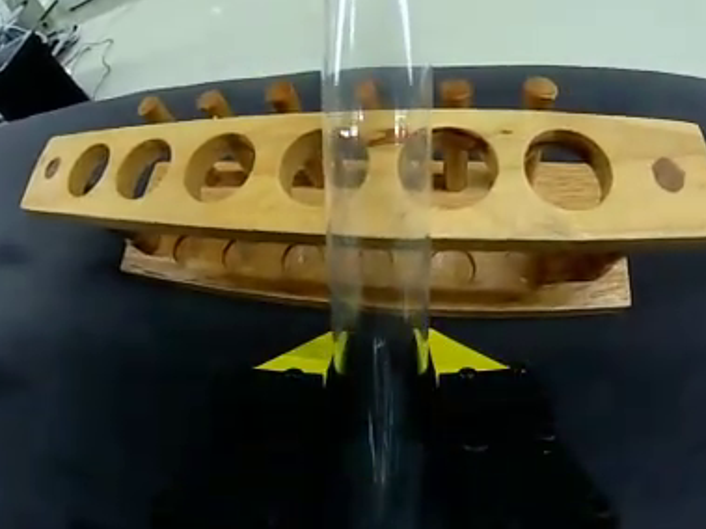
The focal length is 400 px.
For this image, determine the depth of pixel (576, 4).
Answer: Approx. 120.4 centimetres.
Estimate depth: pixel (218, 58).
Answer: Approx. 145.2 centimetres.
Okay, pixel (392, 412) versus pixel (662, 317): which one's closer to the camera?
Answer: Pixel (392, 412).
Need depth of pixel (77, 297) from the camera.
Answer: Approx. 19.8 centimetres.
Please estimate how far pixel (662, 317) lies from pixel (408, 311).
Answer: Approx. 12.9 centimetres.
What's the depth of pixel (97, 241) in this frame?
Answer: Approx. 20.8 centimetres.
